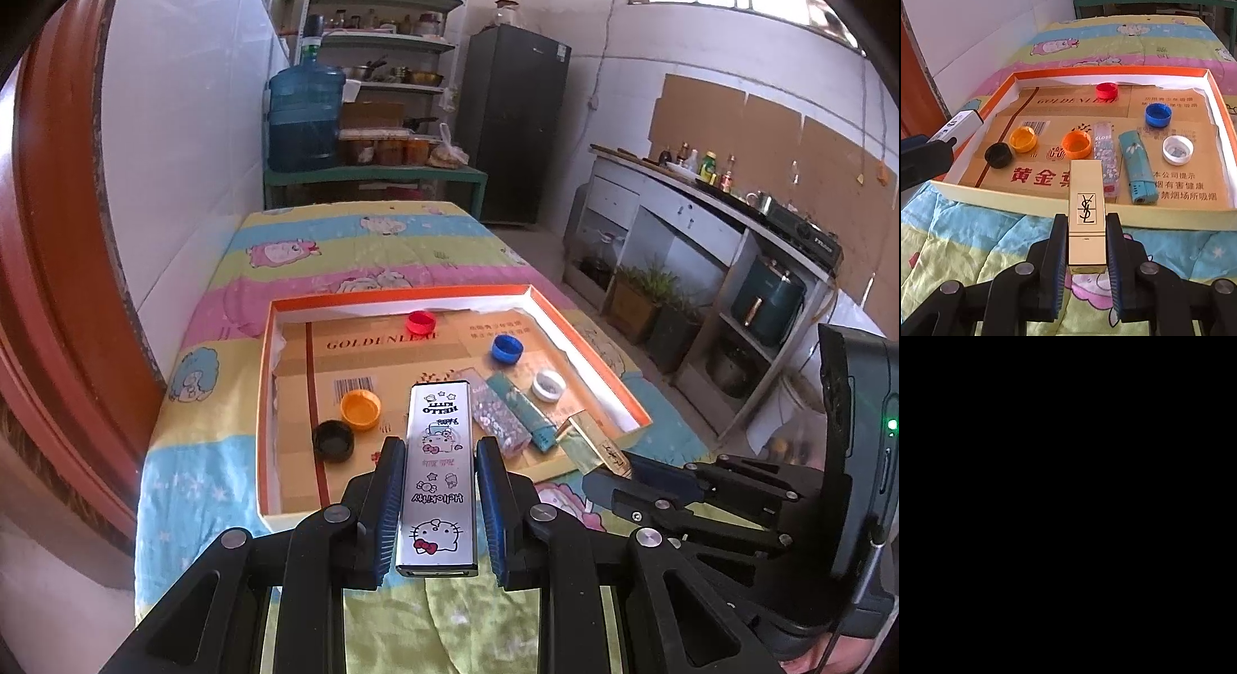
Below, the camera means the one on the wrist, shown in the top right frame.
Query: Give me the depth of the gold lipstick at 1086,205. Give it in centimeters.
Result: The gold lipstick at 1086,205 sits about 11.8 cm away.
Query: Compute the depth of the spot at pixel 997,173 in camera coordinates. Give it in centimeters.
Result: The depth is 26.3 cm.
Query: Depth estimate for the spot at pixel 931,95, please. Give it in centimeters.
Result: Estimated at 34.9 cm.
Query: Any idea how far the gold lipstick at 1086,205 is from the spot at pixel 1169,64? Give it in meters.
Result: I get 0.357 m.
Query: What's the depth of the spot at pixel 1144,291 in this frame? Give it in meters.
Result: I'd estimate 0.071 m.
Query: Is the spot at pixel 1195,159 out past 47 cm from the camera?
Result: no
